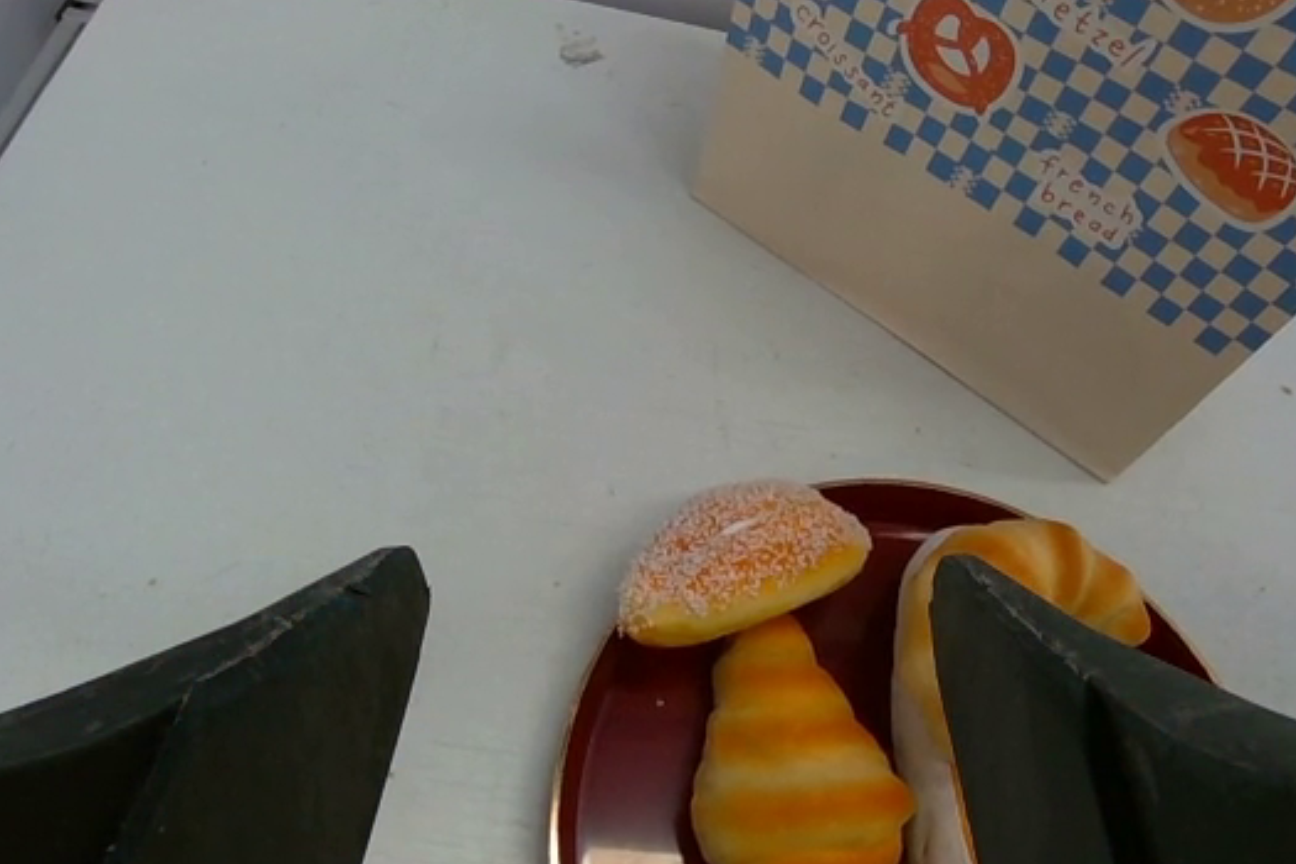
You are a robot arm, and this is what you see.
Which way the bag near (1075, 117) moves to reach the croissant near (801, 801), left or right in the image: left.
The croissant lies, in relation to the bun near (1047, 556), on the left side of it in the image.
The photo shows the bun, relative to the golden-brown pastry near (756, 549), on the right.
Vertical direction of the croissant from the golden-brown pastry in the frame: down
